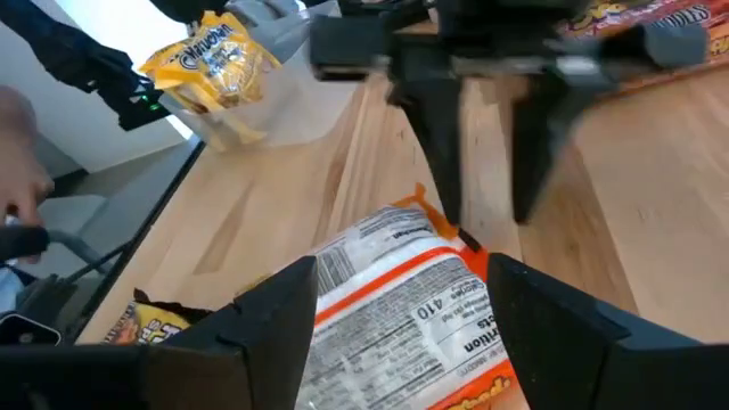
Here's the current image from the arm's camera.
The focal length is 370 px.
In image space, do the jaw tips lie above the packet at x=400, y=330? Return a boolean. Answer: true
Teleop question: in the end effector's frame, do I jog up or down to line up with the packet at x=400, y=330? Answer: down
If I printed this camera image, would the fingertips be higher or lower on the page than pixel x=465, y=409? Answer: higher
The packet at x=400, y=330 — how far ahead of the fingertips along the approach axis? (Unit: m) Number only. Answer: 0.037
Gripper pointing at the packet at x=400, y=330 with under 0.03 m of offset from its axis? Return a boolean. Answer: false
